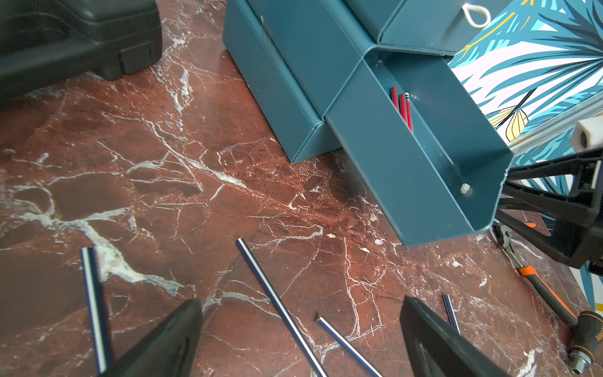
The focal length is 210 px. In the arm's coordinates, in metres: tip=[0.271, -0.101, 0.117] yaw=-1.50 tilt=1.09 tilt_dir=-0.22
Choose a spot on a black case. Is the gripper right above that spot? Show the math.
Black case: pixel (61, 38)
Going straight down, the gripper lands at: (240, 315)
Error right in the picture ≈ -0.184 m
Error up in the picture ≈ 0.187 m
Picture right, in the arm's axes = (cos(yaw), sin(yaw)) = (cos(-1.50), sin(-1.50)) = (0.071, -0.997)
Picture up, in the arm's axes = (-sin(yaw), cos(yaw)) = (0.997, 0.071)
Move = error right · picture right + error up · picture up = -0.184 · (0.071, -0.997) + 0.187 · (0.997, 0.071) = (0.173, 0.197) m
Goal = tip + move = (0.271, -0.101) + (0.173, 0.197) = (0.444, 0.096) m
Length of the move = √(0.173² + 0.197²) = 0.262 m
Lined up (within 0.02 m)? 0.262 ≥ 0.02, so no
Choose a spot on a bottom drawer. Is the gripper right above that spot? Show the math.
Bottom drawer: pixel (415, 168)
Going straight down, the gripper lands at: (240, 315)
Error right in the picture ≈ 0.083 m
Error up in the picture ≈ 0.084 m
Picture right, in the arm's axes = (cos(yaw), sin(yaw)) = (cos(-1.50), sin(-1.50)) = (0.071, -0.997)
Picture up, in the arm's axes = (-sin(yaw), cos(yaw)) = (0.997, 0.071)
Move = error right · picture right + error up · picture up = 0.083 · (0.071, -0.997) + 0.084 · (0.997, 0.071) = (0.090, -0.077) m
Goal = tip + move = (0.271, -0.101) + (0.090, -0.077) = (0.361, -0.178) m
Length of the move = √(0.090² + (-0.077)²) = 0.118 m
Lined up (within 0.02 m)? 0.118 ≥ 0.02, so no
